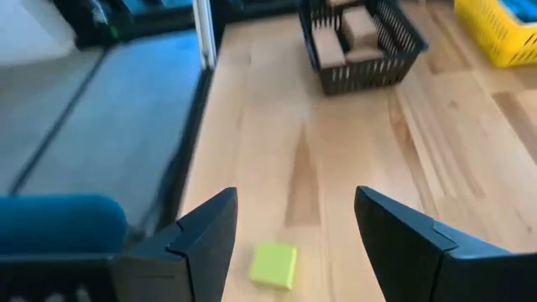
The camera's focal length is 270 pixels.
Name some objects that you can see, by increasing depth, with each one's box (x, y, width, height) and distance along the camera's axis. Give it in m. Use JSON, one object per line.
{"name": "green cube", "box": [249, 242, 48, 47], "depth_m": 0.209}
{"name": "yellow plastic basket", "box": [455, 0, 82, 67], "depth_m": 0.270}
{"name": "black plastic basket", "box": [299, 0, 129, 95], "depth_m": 0.299}
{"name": "wooden block", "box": [346, 47, 37, 15], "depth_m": 0.325}
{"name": "wooden block", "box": [341, 8, 37, 41], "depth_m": 0.331}
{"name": "wooden block", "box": [313, 29, 32, 39], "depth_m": 0.337}

